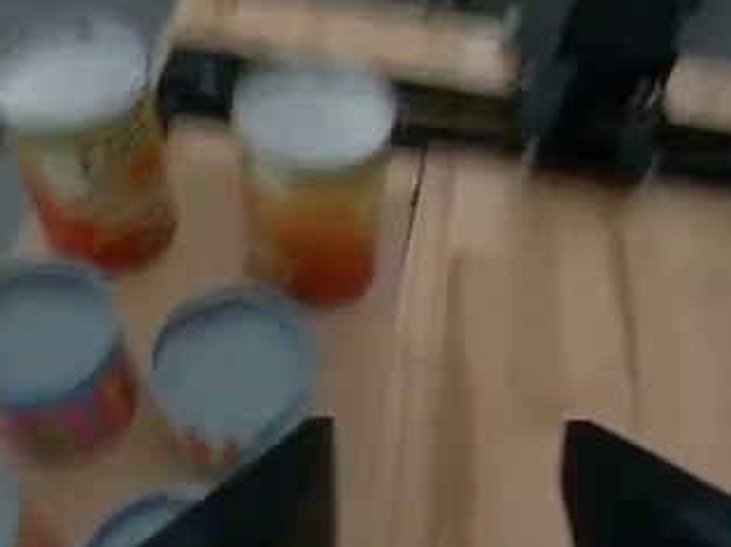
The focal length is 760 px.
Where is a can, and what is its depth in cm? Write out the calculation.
Location: (45, 359)
Edge pixels: (11, 265), (72, 458)
Size in pixels = sqrt((72 - 11)**2 + (458 - 265)**2) = 202 px
Actual size ~ 8.1 cm
Distance = focal length * actual size / size in pixels = 760 * 8.1 / 202 = 30.5 cm
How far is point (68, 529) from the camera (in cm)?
29.9
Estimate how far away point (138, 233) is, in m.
0.357
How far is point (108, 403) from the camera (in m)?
0.298
